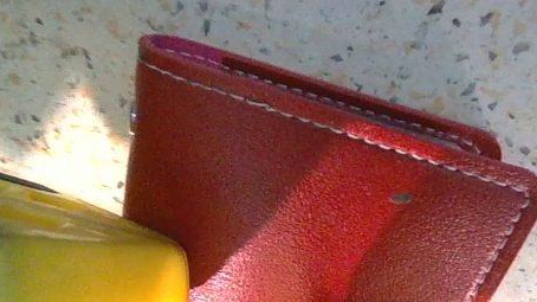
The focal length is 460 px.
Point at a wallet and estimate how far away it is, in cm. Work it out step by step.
Position in the image: (317, 200)
Edge pixels: (125, 201), (523, 240)
Size in pixels = sqrt((523 - 125)**2 + (240 - 201)**2) = 400 px
True size ~ 8.0 cm
Distance = focal length * true size / size in pixels = 460 * 8.0 / 400 = 9.2 cm
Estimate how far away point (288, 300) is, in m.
0.096
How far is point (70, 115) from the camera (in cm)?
10.5
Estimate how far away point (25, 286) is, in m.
0.063
